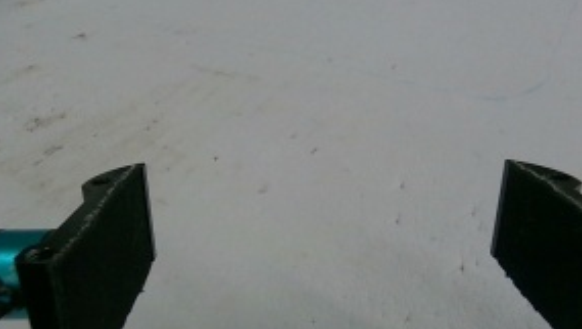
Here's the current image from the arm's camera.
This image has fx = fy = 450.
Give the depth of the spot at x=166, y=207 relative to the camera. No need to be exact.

Roughly 7 inches from the viewpoint.

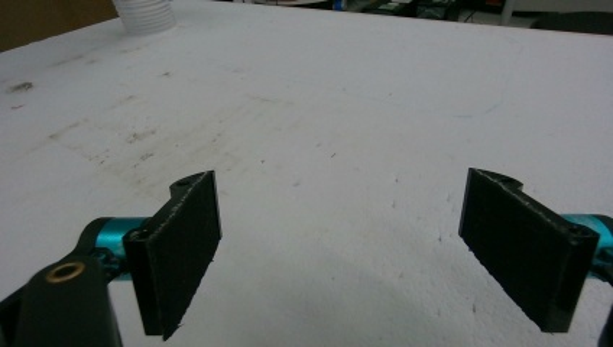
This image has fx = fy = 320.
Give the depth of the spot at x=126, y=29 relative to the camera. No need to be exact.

Roughly 17 inches from the viewpoint.

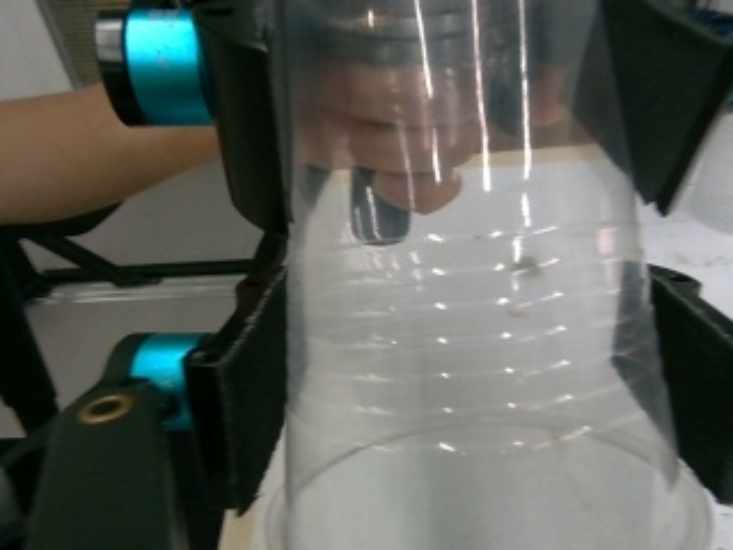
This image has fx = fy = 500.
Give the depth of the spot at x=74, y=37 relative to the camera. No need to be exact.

Roughly 92 inches from the viewpoint.

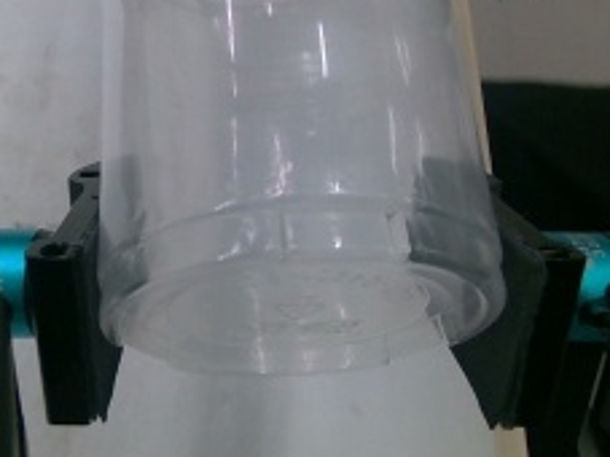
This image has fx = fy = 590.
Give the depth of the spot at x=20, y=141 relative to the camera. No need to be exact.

Roughly 8 inches from the viewpoint.

